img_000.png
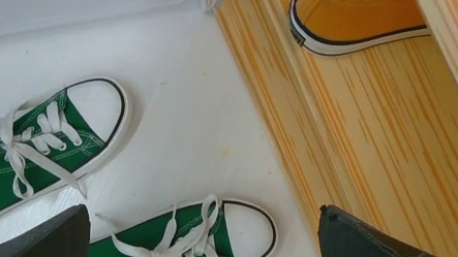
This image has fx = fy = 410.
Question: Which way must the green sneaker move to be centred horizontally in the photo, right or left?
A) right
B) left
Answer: A

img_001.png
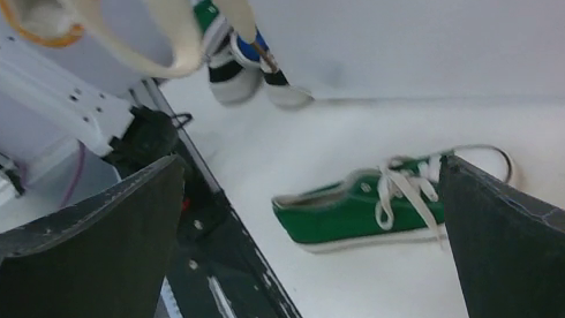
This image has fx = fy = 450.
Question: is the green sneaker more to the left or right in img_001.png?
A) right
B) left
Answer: A

